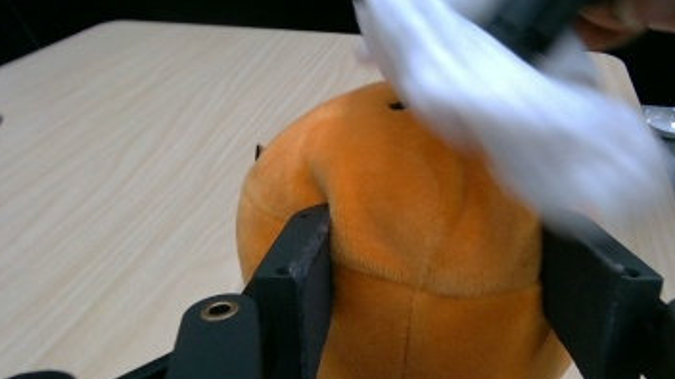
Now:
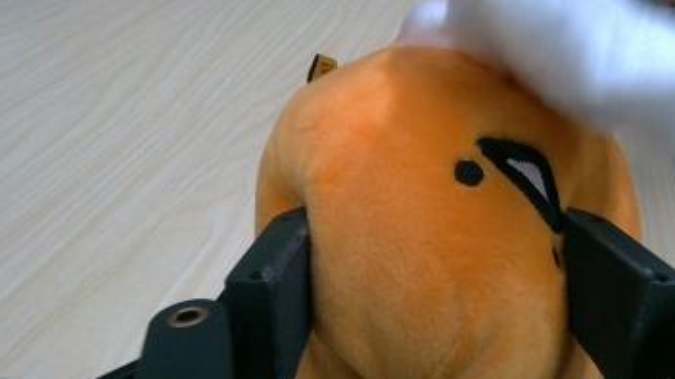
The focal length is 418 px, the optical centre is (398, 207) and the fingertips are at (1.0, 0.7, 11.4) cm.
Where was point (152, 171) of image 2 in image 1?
[169, 230]
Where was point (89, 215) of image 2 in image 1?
[111, 277]
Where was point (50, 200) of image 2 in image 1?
[74, 264]
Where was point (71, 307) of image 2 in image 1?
[97, 369]
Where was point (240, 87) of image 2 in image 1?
[248, 144]
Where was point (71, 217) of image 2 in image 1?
[95, 280]
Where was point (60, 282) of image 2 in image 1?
[86, 345]
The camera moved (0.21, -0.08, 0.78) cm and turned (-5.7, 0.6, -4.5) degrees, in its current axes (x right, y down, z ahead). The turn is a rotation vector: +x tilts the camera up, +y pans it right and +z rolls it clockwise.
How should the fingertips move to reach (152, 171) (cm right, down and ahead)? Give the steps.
Same point in image 1: (169, 230)
Lens distortion: small, but the parallax is too slight for a reliable depth
Estimated depth ≈ 22.6 cm
Right of the camera = (x - centre x) * depth / focal length = (152 - 398) * 22.6 / 418 = -13.3 cm
Down from the camera = (y - centre y) * depth / focal length = (171 - 207) * 22.6 / 418 = -1.9 cm
Offset = (right, down, depth) - fingertips = (-13.3, -1.9, 22.6) - (1.0, 0.7, 11.4) = (-14.3, -2.6, 11.2) cm
Would closing now pinch that exact spot? no
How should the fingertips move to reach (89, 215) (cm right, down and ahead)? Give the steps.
Same point in image 1: (111, 277)
Lens distortion: small
With the camera's turn undone = (111, 277) rotated by (5.7, -0.6, 4.5) degrees = (104, 212)
Disparity in x = 104 - 89 = 15 px
Pixels from centre = 104 - 398 = -294 px
Depth = (focal length * move right - pixels from centre * move ahead) / disparity = (418 * 0.21 - (-294) * 0.78) / 15 = (87.78 - (-229.32)) / 15 = 317.1 / 15 = 21.1 cm
Right of the camera ≈ -15.8 cm
Down from the camera ≈ 0.4 cm
Offset = (right, down, depth) - fingertips = (-15.8, 0.4, 21.1) - (1.0, 0.7, 11.4) = (-16.8, -0.3, 9.7) cm
Would closing now pinch that exact spot? no
